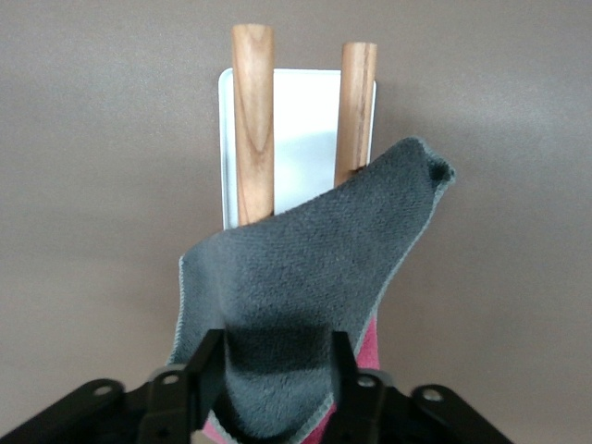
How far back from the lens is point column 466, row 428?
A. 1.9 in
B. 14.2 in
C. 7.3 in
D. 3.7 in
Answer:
D
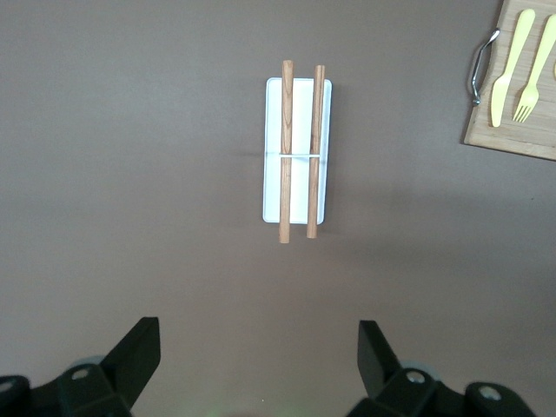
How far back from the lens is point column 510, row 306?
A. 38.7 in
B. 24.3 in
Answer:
B
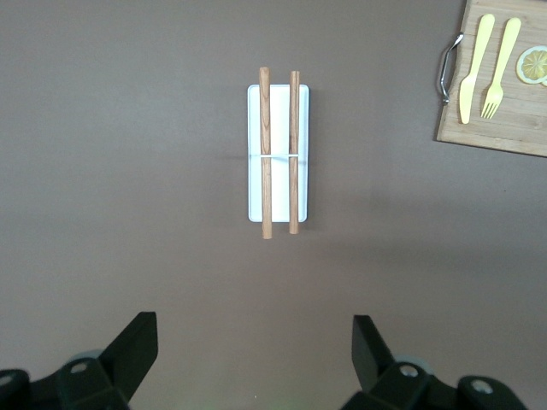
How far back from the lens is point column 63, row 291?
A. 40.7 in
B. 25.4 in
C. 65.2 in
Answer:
B
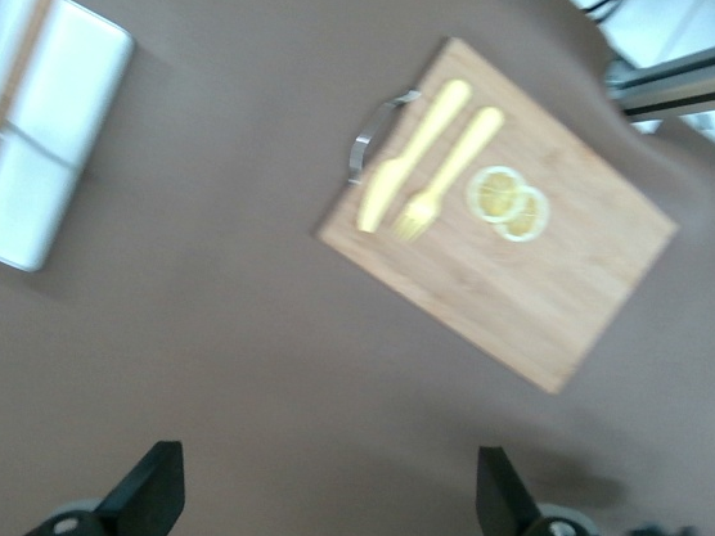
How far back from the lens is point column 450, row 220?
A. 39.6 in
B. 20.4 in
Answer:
B
